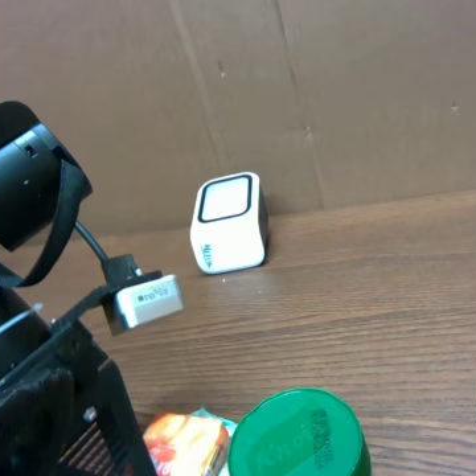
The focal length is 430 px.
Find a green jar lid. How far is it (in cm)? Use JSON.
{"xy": [298, 438], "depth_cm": 20.3}
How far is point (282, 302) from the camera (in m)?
0.456
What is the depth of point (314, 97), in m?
0.578
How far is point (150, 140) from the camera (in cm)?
68.4
